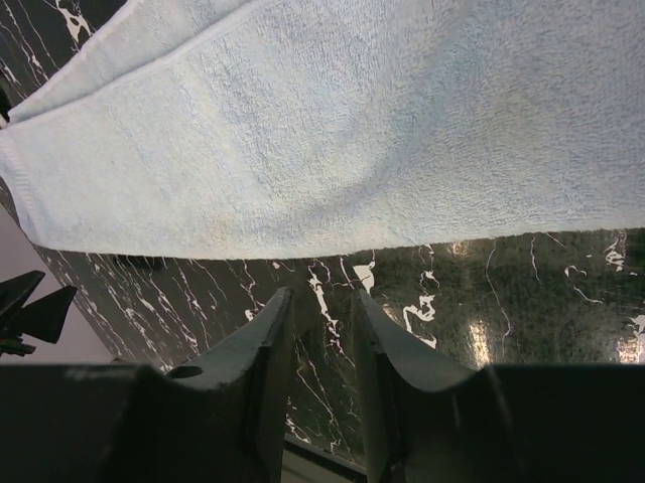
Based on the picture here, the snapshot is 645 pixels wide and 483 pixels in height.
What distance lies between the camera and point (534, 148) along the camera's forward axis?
6.27 inches

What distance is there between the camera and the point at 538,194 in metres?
0.166

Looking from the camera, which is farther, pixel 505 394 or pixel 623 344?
pixel 623 344

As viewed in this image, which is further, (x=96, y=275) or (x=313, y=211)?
(x=96, y=275)

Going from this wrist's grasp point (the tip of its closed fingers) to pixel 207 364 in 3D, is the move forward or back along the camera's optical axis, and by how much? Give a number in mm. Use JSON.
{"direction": "back", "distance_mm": 71}

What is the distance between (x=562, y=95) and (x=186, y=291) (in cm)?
37.9

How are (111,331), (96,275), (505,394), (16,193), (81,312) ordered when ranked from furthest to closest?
(81,312)
(111,331)
(96,275)
(16,193)
(505,394)

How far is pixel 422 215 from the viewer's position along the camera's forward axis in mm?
196

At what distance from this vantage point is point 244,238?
28.6 centimetres

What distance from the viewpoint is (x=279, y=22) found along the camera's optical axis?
187mm

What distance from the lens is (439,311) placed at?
237 mm

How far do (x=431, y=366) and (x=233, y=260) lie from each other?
28.3cm

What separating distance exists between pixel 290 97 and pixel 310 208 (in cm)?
6.4

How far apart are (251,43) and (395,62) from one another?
0.267 feet

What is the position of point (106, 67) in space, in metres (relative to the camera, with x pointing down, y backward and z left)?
(-0.132, -0.288, 0.163)

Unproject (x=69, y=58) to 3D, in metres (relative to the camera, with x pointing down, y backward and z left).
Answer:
(-0.150, -0.312, 0.206)

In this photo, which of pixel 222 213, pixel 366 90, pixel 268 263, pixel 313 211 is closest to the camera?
pixel 366 90

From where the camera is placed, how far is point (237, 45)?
209 mm

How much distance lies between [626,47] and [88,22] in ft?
1.043

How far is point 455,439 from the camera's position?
4.5cm

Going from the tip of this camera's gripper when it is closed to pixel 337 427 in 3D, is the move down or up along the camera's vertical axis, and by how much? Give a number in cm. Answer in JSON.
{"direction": "down", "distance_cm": 16.5}

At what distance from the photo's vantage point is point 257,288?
33.8 cm

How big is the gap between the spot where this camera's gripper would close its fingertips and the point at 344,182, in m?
0.083

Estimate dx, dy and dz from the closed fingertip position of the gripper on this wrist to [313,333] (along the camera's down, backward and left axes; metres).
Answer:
(0.053, -0.178, 0.009)

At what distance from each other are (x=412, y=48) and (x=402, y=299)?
0.145m

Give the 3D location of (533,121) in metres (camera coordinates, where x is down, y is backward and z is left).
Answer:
(-0.049, -0.154, -0.082)
